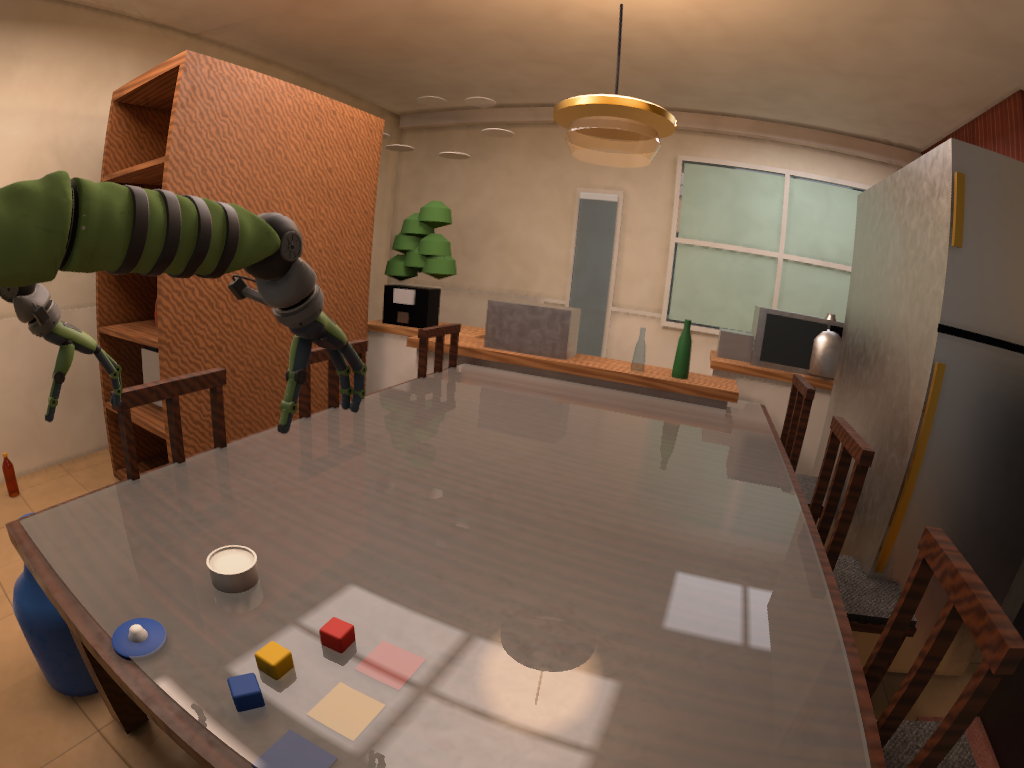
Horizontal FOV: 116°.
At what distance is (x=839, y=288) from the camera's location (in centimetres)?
418.0

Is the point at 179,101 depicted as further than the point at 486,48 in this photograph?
No

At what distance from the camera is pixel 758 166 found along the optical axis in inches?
166.78

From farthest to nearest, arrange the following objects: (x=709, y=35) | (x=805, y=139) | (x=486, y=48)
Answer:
(x=805, y=139) > (x=486, y=48) > (x=709, y=35)

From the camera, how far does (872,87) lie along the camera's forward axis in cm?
265.8

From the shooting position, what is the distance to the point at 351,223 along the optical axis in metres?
3.186

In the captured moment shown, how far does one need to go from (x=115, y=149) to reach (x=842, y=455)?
12.770 ft

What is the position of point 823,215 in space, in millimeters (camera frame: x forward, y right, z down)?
(4103, 3037, -1643)

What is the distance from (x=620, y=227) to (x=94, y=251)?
5.065m

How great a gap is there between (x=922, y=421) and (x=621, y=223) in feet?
13.159

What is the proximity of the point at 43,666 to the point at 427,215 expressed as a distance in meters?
3.619

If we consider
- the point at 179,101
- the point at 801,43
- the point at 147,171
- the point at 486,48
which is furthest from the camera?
the point at 486,48

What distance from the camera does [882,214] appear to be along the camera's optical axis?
75.20 inches

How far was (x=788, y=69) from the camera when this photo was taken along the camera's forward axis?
2.863 meters

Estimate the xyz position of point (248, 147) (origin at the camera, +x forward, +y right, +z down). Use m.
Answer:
(2.237, -1.401, -1.257)

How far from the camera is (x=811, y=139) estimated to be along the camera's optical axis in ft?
12.873

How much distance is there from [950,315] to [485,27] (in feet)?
11.195

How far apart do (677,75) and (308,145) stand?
9.701ft

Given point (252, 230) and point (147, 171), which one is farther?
point (147, 171)

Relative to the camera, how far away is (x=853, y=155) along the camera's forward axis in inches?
152.71

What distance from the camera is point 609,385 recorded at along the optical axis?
290.8cm

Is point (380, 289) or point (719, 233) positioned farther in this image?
point (380, 289)

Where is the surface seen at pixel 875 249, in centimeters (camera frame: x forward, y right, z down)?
(201.4, 181.6, -67.2)
